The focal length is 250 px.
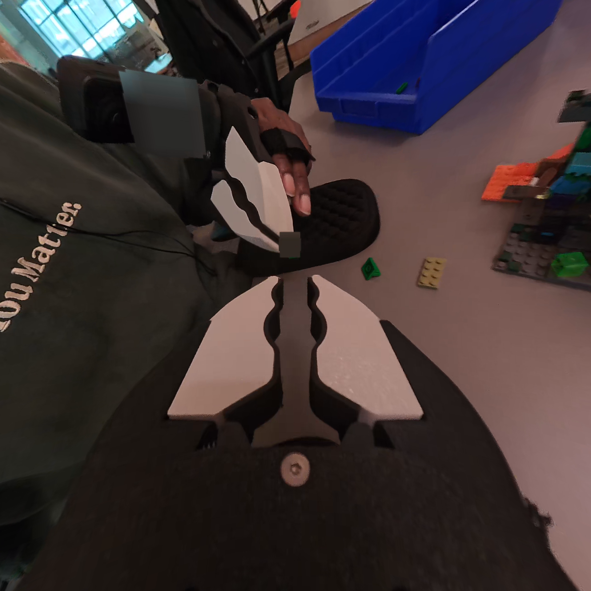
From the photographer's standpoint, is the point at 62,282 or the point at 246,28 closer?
the point at 62,282

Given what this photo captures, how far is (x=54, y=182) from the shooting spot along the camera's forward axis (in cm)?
22.6

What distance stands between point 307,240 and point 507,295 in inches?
7.40

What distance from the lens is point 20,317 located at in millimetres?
175

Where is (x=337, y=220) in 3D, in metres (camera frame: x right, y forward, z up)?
(0.048, 0.283, 0.085)

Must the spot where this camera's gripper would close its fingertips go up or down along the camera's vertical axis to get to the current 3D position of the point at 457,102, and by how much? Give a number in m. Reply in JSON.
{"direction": "up", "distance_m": 0.253}

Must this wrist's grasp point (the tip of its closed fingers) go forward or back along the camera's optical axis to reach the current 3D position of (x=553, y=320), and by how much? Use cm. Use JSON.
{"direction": "forward", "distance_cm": 3.1}

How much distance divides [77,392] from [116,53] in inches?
238.13

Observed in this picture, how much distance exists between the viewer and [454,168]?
0.931 ft

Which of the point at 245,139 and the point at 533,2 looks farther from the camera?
the point at 533,2

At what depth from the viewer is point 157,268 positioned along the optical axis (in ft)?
0.847

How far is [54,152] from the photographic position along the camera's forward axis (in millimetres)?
241

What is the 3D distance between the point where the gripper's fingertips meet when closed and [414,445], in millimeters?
101

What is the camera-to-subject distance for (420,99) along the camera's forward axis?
0.961ft

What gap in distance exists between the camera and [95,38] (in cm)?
400.2

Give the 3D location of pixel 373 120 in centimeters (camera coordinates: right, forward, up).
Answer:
(11.6, 36.8, 26.0)

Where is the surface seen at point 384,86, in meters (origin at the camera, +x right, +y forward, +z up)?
(0.160, 0.446, 0.376)

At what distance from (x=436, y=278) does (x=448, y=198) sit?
0.348 feet

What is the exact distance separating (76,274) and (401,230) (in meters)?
0.308

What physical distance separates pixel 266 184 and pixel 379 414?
153 millimetres

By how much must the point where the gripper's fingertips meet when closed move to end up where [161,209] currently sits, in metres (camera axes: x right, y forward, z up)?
(-0.167, 0.165, 0.099)

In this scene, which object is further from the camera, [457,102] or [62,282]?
[457,102]

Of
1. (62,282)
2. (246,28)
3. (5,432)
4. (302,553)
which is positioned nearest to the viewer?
(302,553)

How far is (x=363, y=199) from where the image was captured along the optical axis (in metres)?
0.289

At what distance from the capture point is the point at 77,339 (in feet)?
0.634

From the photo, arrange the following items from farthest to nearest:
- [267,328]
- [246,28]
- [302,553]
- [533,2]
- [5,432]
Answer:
[246,28], [533,2], [5,432], [267,328], [302,553]

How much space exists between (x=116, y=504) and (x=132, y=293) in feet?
0.739
